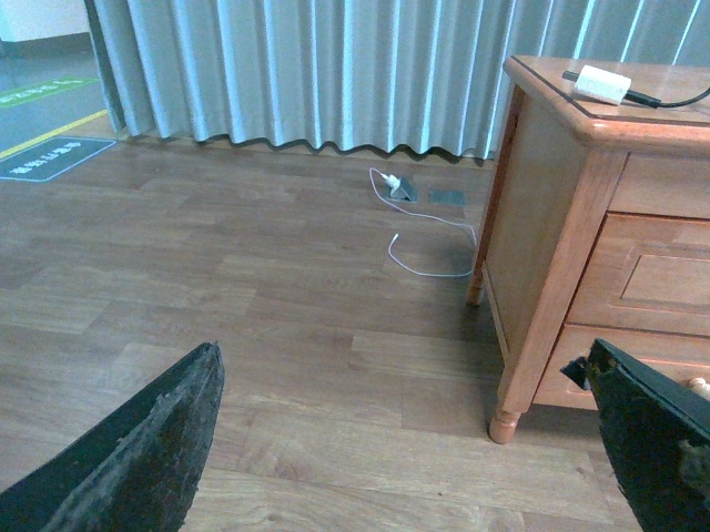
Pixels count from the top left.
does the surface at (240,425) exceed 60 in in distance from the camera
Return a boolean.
False
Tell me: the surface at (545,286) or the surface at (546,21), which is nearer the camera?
surface at (545,286)
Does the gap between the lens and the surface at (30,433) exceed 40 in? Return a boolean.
False
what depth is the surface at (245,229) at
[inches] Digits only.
49.2
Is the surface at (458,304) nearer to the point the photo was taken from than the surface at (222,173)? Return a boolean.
True
